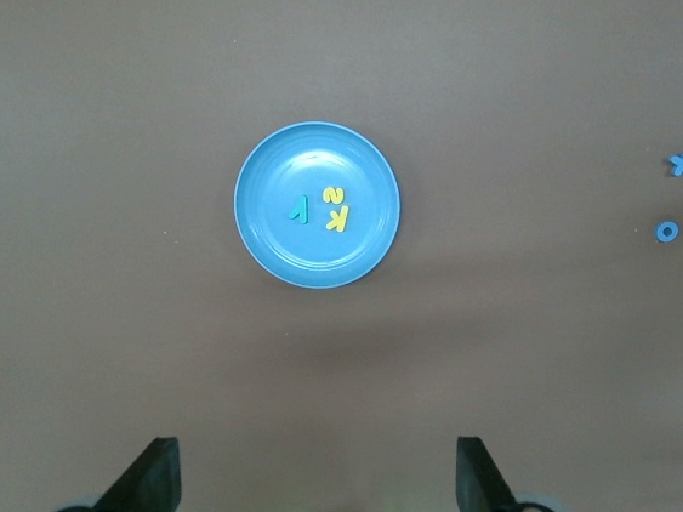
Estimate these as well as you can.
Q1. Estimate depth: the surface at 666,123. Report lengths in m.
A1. 0.542 m or so.

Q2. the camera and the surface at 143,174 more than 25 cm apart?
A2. Yep.

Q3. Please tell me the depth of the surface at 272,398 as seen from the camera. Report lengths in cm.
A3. Estimated at 64.4 cm.

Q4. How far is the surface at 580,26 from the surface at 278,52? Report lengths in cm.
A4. Close to 34.3 cm.

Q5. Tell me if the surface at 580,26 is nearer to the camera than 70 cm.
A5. Yep.

